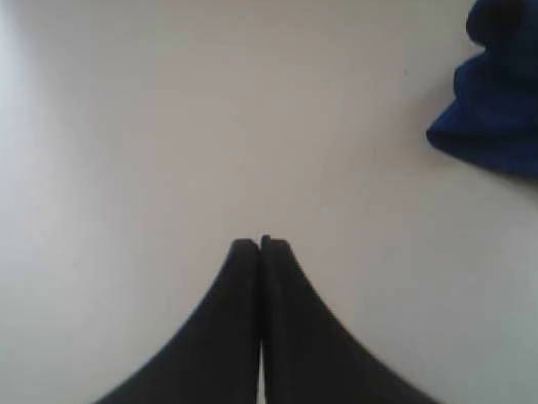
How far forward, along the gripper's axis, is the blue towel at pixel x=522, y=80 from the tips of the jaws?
21.8 cm
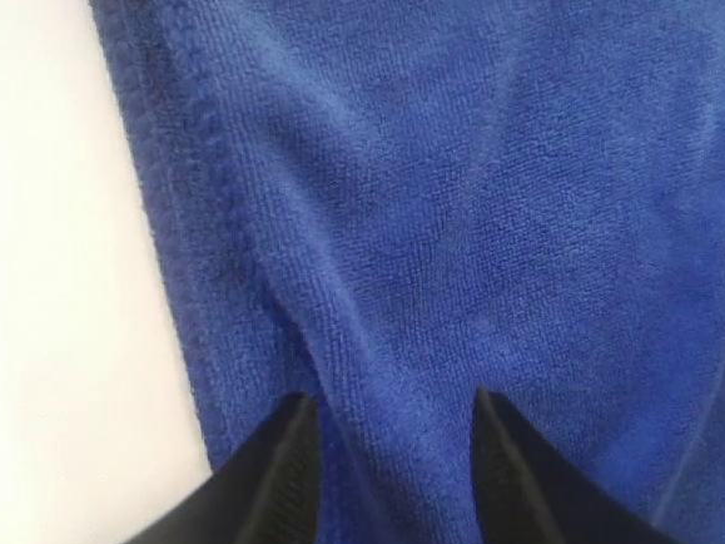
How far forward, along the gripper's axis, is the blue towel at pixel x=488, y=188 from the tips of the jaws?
4.4 cm
